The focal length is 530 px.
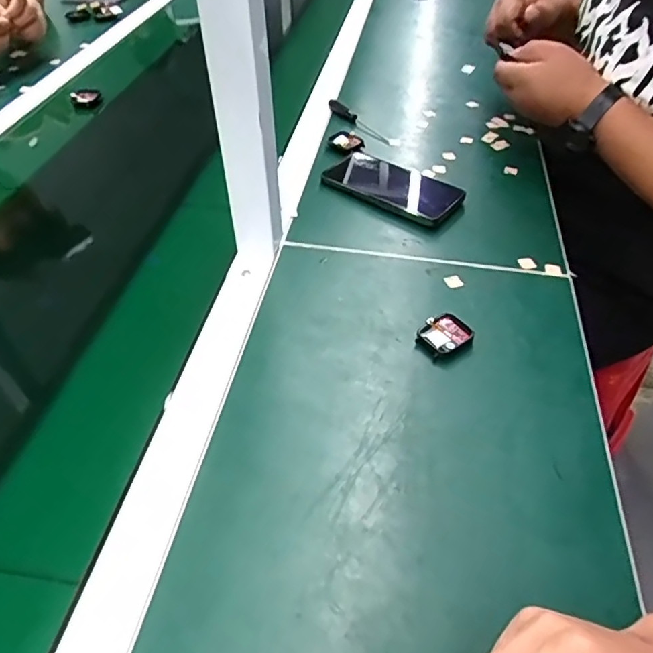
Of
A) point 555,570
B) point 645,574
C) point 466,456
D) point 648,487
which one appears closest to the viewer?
point 555,570

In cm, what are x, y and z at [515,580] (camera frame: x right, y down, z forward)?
(12.2, 16.4, 34.2)

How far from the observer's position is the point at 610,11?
2.234ft

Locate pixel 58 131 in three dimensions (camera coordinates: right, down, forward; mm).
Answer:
(-487, -354, 950)

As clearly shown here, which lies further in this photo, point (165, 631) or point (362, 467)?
point (362, 467)

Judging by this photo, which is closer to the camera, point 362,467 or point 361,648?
point 361,648

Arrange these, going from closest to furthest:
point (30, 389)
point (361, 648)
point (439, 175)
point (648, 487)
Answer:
point (361, 648), point (439, 175), point (30, 389), point (648, 487)

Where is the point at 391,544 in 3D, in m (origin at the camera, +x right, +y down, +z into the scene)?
(0.043, 0.144, 0.351)

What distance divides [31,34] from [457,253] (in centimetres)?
83.1

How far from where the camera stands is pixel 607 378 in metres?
0.904

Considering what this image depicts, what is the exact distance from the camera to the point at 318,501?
0.368 metres

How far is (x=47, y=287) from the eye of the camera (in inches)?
51.15

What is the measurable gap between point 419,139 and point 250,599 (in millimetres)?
616

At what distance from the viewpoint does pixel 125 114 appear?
1.717m

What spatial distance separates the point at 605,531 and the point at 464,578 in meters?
0.106

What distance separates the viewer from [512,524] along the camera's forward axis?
36.6 centimetres

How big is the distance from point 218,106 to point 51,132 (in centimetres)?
68.0

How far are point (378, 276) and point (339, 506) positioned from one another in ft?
0.795

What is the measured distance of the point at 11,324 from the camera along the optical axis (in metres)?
1.287

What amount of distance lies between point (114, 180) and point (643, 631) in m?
1.807

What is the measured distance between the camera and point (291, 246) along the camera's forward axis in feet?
1.839

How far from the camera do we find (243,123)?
1.432 ft

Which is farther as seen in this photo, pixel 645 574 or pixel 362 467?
pixel 645 574
